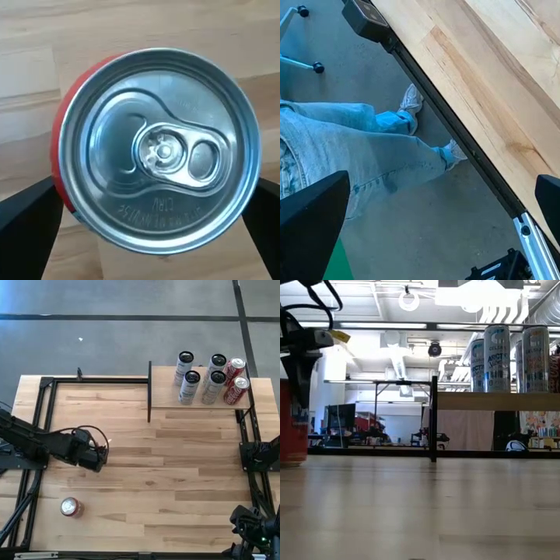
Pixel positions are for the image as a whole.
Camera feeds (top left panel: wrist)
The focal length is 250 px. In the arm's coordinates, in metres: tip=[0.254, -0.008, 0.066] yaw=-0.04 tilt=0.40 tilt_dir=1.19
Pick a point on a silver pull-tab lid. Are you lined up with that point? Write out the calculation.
Silver pull-tab lid: pixel (158, 152)
Where the gripper would land: (151, 186)
Error right in the image: about -0.004 m
Error up in the image: about 0.016 m
Image right, in the arm's axes = (cos(yaw), sin(yaw)) = (cos(-0.04), sin(-0.04)) = (0.999, -0.040)
Image up, in the arm's axes = (-sin(yaw), cos(yaw)) = (0.040, 0.999)
Move = error right * image right + error up * image up = -0.004 * (0.999, -0.040) + 0.016 * (0.040, 0.999) = (-0.003, 0.016) m
Target = tip + move = (0.254, -0.008) + (-0.003, 0.016) = (0.251, 0.008) m
Distance to move = sqrt((-0.003)^2 + 0.016^2) = 0.016 m
Lined up (within 0.02 m)? 0.016 < 0.02, so yes
